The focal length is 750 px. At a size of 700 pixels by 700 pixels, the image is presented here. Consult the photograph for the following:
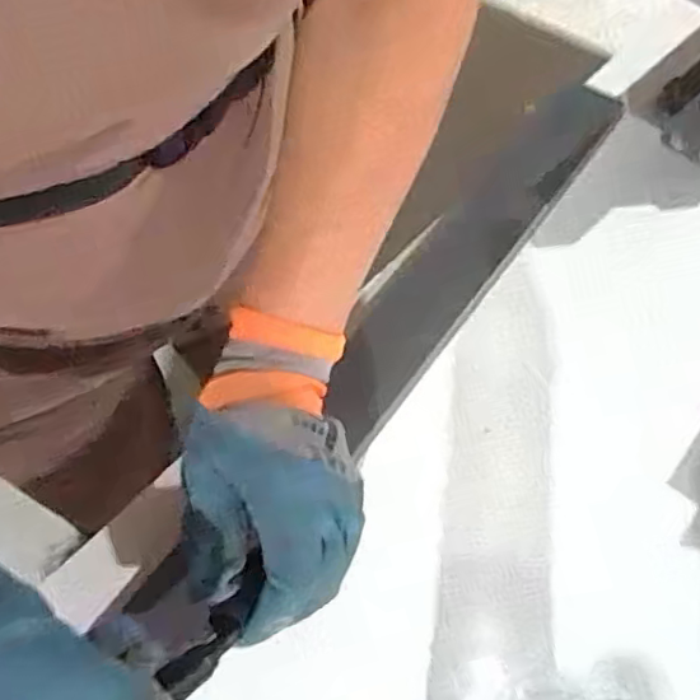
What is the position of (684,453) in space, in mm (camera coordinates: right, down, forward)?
(203, 65, 466)

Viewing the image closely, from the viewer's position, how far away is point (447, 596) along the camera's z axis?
1.365ft

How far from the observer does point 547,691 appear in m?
0.388

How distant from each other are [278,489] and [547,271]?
0.305 meters

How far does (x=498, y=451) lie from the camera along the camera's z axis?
46.3cm

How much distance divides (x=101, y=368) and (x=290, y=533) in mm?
223

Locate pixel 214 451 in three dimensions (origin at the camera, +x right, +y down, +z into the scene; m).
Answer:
(-0.063, 0.047, 0.339)

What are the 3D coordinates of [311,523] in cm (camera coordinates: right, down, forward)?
(-1.8, 7.6, 32.2)

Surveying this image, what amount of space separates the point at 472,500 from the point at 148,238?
0.778ft

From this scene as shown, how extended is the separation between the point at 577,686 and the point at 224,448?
22.5 centimetres

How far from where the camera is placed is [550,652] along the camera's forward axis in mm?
400

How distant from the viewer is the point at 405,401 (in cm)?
48.5

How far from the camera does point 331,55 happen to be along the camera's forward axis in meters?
0.332

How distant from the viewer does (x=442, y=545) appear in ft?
1.413

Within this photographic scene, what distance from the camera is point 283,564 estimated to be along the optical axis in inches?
12.40

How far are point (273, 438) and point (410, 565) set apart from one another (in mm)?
145

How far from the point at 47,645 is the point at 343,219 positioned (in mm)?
215

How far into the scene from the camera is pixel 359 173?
0.344m
